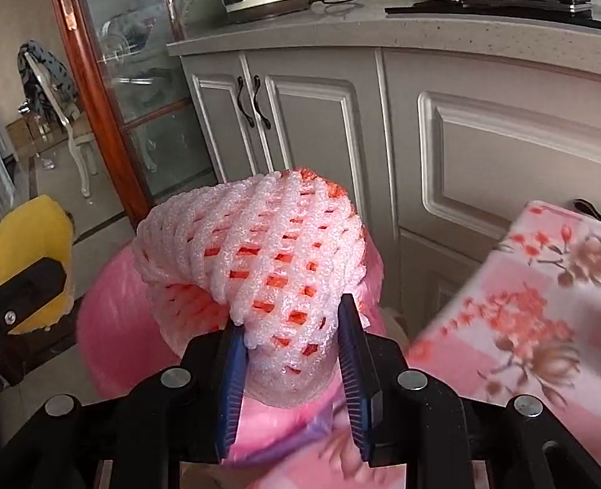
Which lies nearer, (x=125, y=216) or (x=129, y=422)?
(x=129, y=422)

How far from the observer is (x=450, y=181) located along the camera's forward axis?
540 mm

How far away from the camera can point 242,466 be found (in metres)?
0.248

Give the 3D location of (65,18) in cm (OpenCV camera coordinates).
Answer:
(-71.5, -66.6, 85.0)

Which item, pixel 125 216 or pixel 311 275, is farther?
pixel 125 216

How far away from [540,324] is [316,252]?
25.4 cm

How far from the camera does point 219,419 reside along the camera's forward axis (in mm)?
72

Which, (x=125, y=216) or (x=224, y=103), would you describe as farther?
(x=125, y=216)

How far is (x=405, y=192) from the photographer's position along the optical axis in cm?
62.9

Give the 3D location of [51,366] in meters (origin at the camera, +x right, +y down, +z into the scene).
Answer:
(-0.886, 0.459, 1.121)

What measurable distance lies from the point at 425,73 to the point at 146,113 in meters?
1.057

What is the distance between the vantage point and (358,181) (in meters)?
0.714

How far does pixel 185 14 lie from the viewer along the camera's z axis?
1.146m

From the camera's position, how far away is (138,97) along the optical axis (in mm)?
1168

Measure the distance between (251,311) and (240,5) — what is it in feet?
3.654

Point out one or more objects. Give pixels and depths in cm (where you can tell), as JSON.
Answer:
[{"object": "pink-and-white foam fruit net", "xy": [259, 262]}, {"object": "floral worktop", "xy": [539, 319], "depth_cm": 27.6}]

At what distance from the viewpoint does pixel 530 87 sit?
1.173ft

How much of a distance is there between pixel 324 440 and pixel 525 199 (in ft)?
1.306
